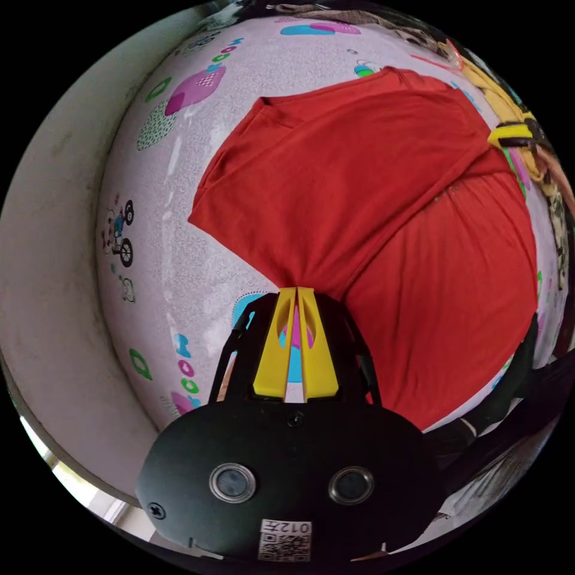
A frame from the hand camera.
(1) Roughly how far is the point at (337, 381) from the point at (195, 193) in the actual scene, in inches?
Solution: roughly 8.7 inches
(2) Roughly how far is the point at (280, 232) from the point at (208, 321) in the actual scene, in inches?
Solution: roughly 5.7 inches
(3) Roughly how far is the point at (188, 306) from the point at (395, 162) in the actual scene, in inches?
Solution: roughly 11.6 inches
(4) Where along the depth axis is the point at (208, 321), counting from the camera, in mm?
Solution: roughly 202 millimeters
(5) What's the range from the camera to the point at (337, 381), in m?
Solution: roughly 0.064 meters
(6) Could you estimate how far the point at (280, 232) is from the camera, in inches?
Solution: roughly 5.9 inches
